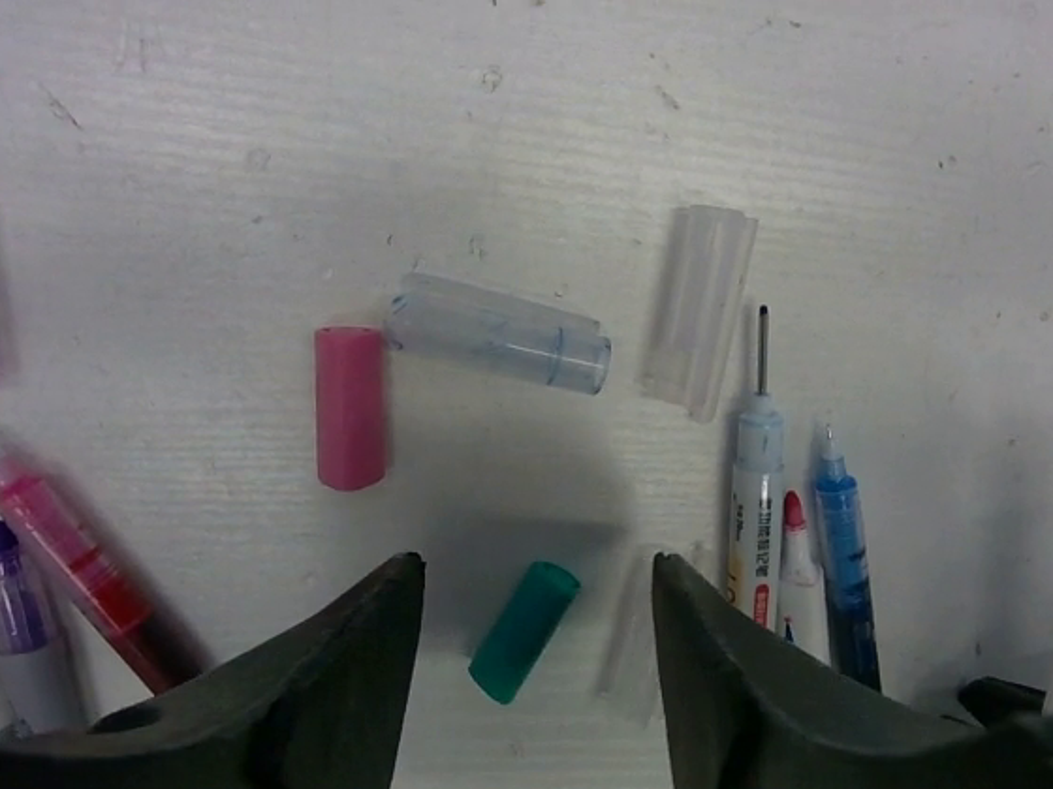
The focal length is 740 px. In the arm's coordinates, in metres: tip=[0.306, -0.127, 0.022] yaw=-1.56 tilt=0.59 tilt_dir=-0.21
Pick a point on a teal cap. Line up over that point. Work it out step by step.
Teal cap: at (510, 649)
Where the gripper would land: (540, 542)
Gap right in the image ≈ -0.007 m
Gap up in the image ≈ -0.022 m
Image right, in the arm's axes = (cos(yaw), sin(yaw)) = (cos(-1.56), sin(-1.56)) = (0.011, -1.000)
Image up, in the arm's axes = (-sin(yaw), cos(yaw)) = (1.000, 0.011)
Move = gap right · image right + gap up · image up = -0.007 · (0.011, -1.000) + (-0.022) · (1.000, 0.011) = (-0.022, 0.007) m
Goal = tip + move = (0.306, -0.127) + (-0.022, 0.007) = (0.284, -0.120) m
Length of the move = √((-0.022)² + 0.007²) = 0.023 m
Lined up to begin with (within 0.02 m)? 0.023 ≥ 0.02, so no
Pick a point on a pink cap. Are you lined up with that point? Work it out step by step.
Pink cap: at (352, 442)
Where the gripper would land: (540, 542)
Gap right in the image ≈ -0.036 m
Gap up in the image ≈ 0.026 m
Image right, in the arm's axes = (cos(yaw), sin(yaw)) = (cos(-1.56), sin(-1.56)) = (0.011, -1.000)
Image up, in the arm's axes = (-sin(yaw), cos(yaw)) = (1.000, 0.011)
Move = gap right · image right + gap up · image up = -0.036 · (0.011, -1.000) + 0.026 · (1.000, 0.011) = (0.026, 0.036) m
Goal = tip + move = (0.306, -0.127) + (0.026, 0.036) = (0.332, -0.091) m
Length of the move = √(0.026² + 0.036²) = 0.044 m
Lined up (within 0.02 m)? 0.044 ≥ 0.02, so no
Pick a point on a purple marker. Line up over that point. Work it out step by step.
Purple marker: at (31, 643)
Where the gripper would land: (540, 542)
Gap right in the image ≈ -0.100 m
Gap up in the image ≈ -0.012 m
Image right, in the arm's axes = (cos(yaw), sin(yaw)) = (cos(-1.56), sin(-1.56)) = (0.011, -1.000)
Image up, in the arm's axes = (-sin(yaw), cos(yaw)) = (1.000, 0.011)
Move = gap right · image right + gap up · image up = -0.100 · (0.011, -1.000) + (-0.012) · (1.000, 0.011) = (-0.013, 0.100) m
Goal = tip + move = (0.306, -0.127) + (-0.013, 0.100) = (0.293, -0.027) m
Length of the move = √((-0.013)² + 0.100²) = 0.101 m
Lined up to begin with (within 0.02 m)? 0.101 ≥ 0.02, so no
